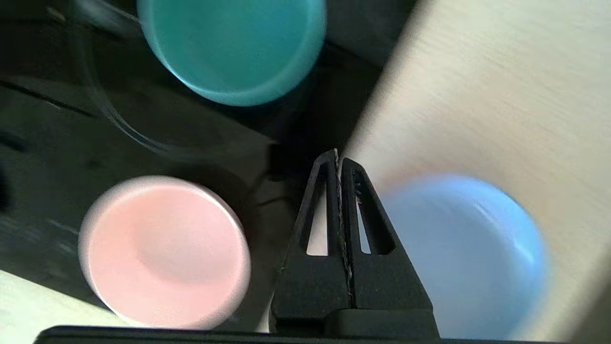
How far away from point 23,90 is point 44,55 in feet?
0.111

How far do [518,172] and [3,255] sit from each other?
0.470 metres

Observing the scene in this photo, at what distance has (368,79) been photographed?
0.263 meters

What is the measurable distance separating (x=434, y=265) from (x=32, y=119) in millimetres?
372

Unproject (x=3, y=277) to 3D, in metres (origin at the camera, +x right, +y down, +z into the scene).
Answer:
(-0.271, 0.091, 0.275)

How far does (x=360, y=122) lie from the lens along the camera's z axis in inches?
10.58

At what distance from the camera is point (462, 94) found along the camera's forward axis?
10.68 inches

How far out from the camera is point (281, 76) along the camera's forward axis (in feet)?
0.696

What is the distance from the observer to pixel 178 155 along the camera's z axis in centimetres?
26.3

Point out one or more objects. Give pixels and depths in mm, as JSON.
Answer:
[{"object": "dishes", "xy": [164, 251], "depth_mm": 269}]

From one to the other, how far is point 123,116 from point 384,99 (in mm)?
220

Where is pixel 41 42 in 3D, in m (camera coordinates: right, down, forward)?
(-0.209, -0.104, 0.241)

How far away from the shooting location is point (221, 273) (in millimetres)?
272

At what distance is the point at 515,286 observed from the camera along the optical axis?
28.9cm

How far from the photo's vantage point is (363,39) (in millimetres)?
255
